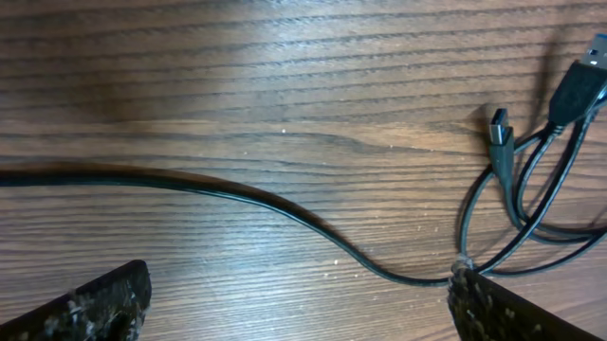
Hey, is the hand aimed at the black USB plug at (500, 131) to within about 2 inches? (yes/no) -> No.
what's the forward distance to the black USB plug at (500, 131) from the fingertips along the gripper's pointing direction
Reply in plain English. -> Along the tool axis, the black USB plug at (500, 131) sits beyond the tool tip by 3.0 inches.
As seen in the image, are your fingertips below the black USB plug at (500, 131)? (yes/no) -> Yes.
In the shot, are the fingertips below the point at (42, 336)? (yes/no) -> No.
